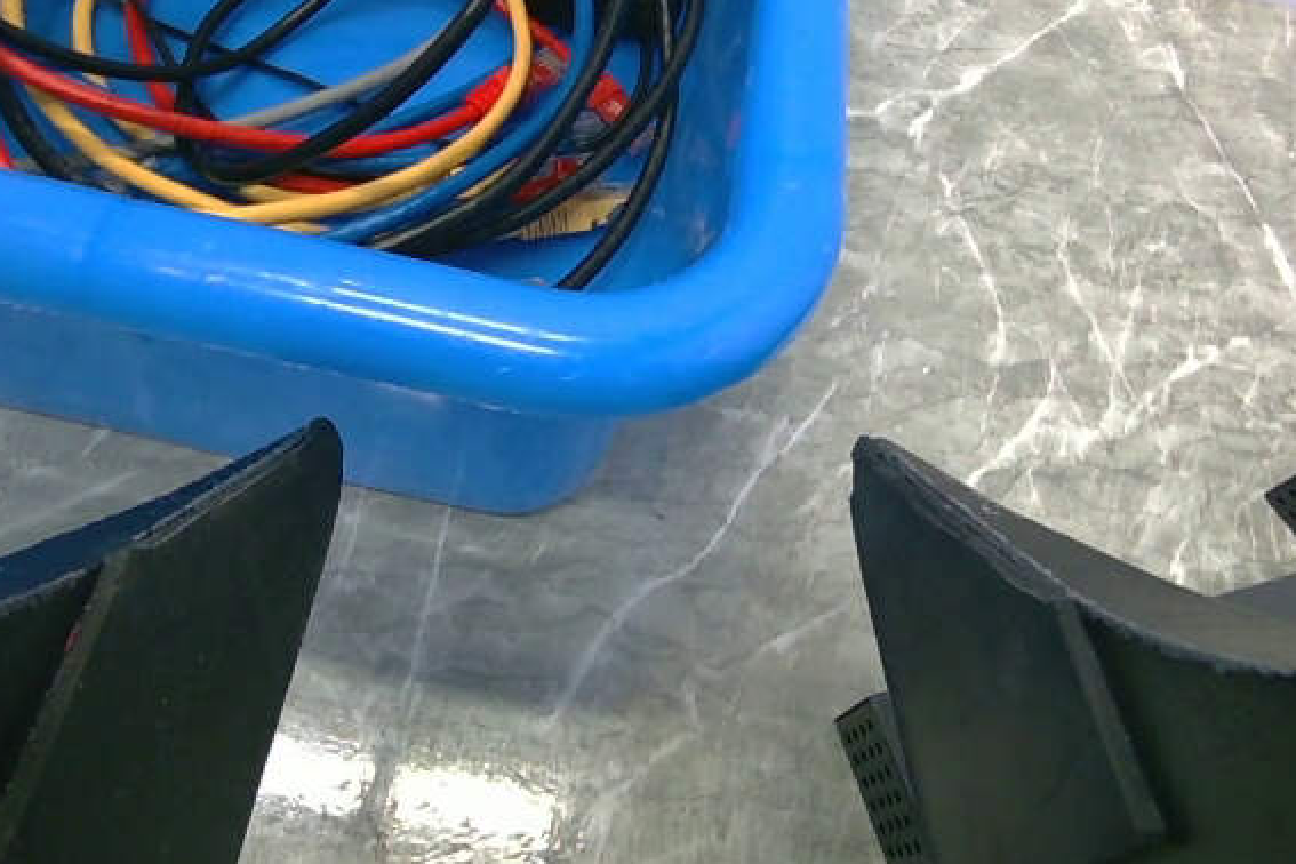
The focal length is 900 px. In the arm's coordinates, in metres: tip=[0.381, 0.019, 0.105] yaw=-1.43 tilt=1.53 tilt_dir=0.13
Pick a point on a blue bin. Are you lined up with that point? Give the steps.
Blue bin: at (476, 387)
Where the gripper would land if lowered vertically: (592, 452)
Error right in the picture: about -0.018 m
Error up in the picture: about -0.009 m (measured parallel to the ground, though from here the point appears above the landing spot)
Picture right, in the arm's axes = (cos(yaw), sin(yaw)) = (cos(-1.43), sin(-1.43)) = (0.140, -0.990)
Picture up, in the arm's axes = (-sin(yaw), cos(yaw)) = (0.990, 0.140)
Move = error right * picture right + error up * picture up = -0.018 * (0.140, -0.990) + (-0.009) * (0.990, 0.140) = (-0.011, 0.017) m
New position = tip + move = (0.381, 0.019) + (-0.011, 0.017) = (0.370, 0.036) m
Length of the move = sqrt((-0.011)^2 + 0.017^2) = 0.02025 m
Lined up (within 0.02 m)? 0.02025 >= 0.02, so no
